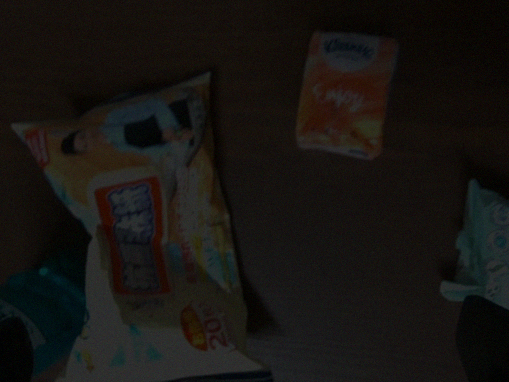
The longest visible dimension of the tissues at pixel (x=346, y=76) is 74 mm.
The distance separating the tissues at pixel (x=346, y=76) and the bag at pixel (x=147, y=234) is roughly 158 mm.
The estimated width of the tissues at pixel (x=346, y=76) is 52 mm.
